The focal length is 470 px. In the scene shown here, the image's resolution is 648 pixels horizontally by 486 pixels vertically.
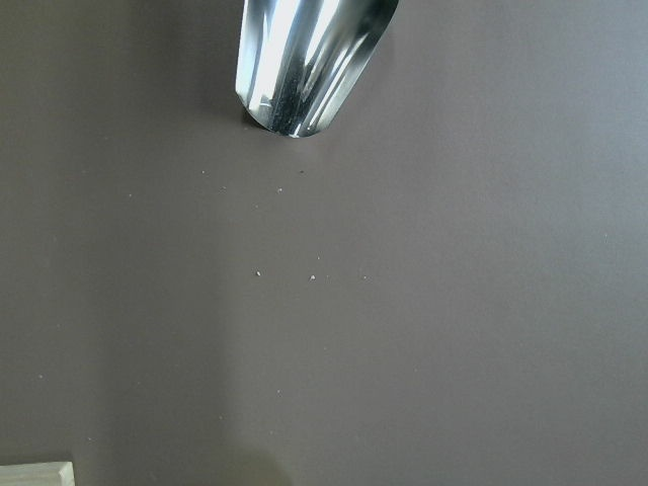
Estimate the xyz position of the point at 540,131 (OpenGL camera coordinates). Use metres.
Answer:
(0.159, 0.082, -0.346)

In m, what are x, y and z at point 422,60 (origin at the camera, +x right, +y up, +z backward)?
(0.071, 0.132, -0.339)

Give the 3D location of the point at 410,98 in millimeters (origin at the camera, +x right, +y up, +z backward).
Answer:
(62, 104, -340)

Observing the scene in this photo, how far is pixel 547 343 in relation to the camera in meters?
0.353

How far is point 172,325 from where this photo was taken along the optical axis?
339 mm

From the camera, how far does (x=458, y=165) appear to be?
0.344m

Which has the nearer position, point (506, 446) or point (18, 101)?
point (18, 101)

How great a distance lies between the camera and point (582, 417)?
1.168 feet

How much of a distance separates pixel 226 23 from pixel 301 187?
0.128m

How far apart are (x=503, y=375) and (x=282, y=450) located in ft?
0.571

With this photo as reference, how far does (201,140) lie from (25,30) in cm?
14.4

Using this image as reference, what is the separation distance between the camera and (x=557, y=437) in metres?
0.356

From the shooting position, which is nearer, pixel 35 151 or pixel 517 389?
pixel 35 151

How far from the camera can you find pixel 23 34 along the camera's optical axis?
327 mm

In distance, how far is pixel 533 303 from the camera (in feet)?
1.152

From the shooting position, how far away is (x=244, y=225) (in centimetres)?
33.9

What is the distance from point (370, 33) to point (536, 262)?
0.667 ft

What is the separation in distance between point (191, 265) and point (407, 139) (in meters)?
0.182

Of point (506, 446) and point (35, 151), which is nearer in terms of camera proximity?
point (35, 151)

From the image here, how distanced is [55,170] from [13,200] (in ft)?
0.119

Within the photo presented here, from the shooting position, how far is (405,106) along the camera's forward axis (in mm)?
341
